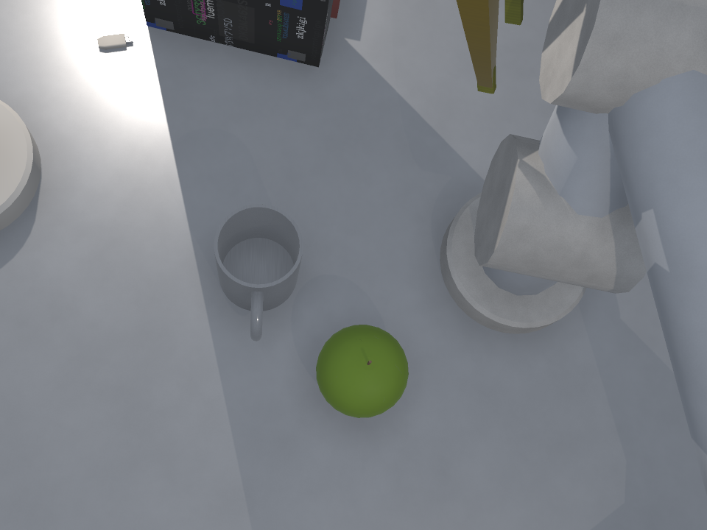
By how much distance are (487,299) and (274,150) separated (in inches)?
10.12

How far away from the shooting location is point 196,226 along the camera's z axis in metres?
0.710

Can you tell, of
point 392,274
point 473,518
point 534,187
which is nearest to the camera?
point 534,187

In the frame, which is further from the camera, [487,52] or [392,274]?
[392,274]

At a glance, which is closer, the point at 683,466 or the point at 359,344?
the point at 359,344

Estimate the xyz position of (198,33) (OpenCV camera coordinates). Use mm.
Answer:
(-159, -237, 760)

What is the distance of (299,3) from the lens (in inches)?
26.89

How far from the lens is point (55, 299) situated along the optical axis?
67.3 centimetres

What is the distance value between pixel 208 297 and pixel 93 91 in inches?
9.50

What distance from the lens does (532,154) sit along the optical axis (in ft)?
1.856

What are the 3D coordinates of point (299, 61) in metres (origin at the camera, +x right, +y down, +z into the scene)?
(-0.056, -0.212, 0.773)

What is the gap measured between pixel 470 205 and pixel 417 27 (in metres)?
0.226

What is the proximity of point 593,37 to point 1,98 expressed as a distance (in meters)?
0.560

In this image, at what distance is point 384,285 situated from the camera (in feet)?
2.351

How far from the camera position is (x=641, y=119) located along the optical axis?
47.1cm

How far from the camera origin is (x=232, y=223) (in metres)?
0.645

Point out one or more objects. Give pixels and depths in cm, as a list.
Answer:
- plug (114, 41): 75.0 cm

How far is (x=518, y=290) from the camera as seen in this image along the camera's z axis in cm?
68.1
